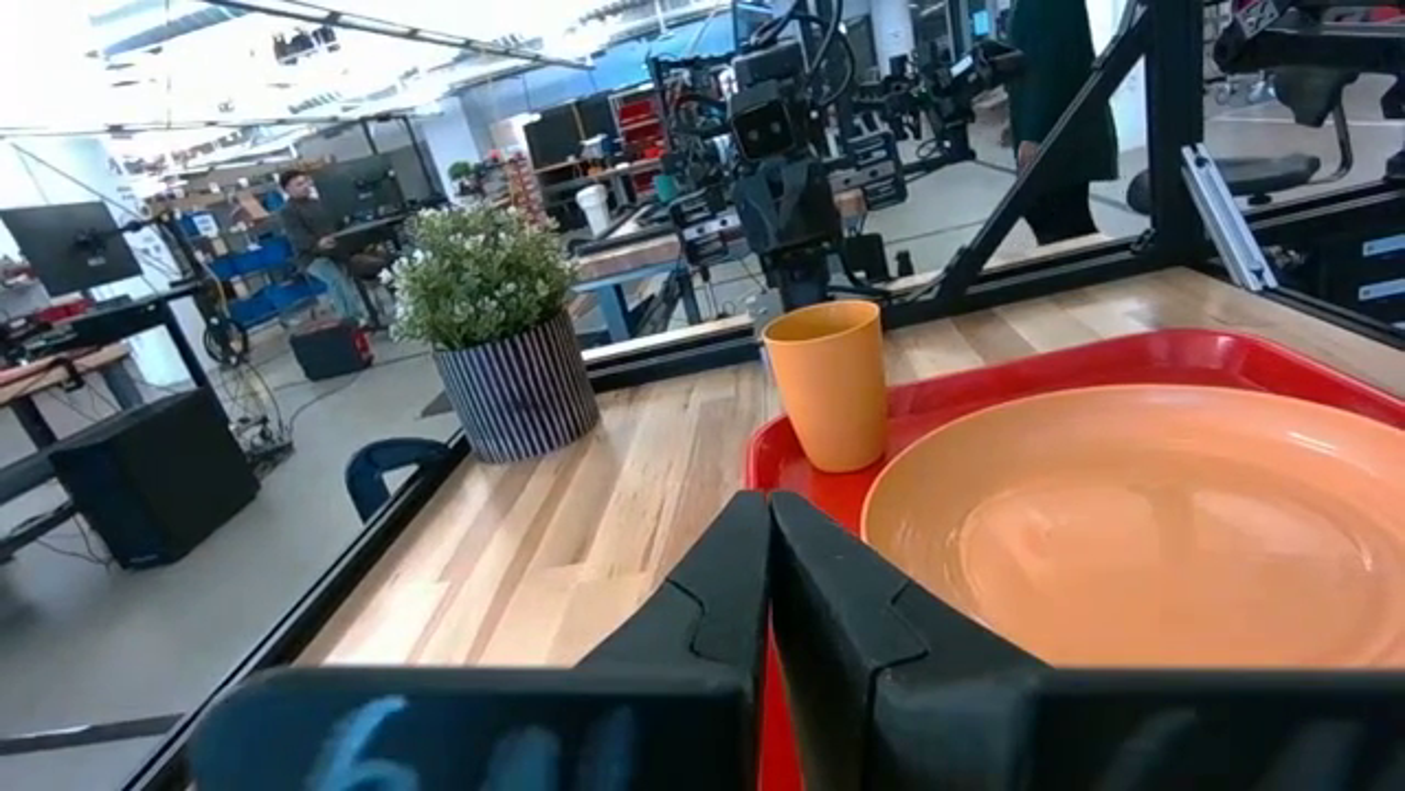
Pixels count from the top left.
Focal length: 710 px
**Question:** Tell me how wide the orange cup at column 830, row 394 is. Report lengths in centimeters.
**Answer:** Approx. 6.7 cm

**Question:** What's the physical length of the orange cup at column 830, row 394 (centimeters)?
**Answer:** Approx. 11.5 cm

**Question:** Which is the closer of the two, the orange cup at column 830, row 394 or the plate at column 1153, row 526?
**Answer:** The plate

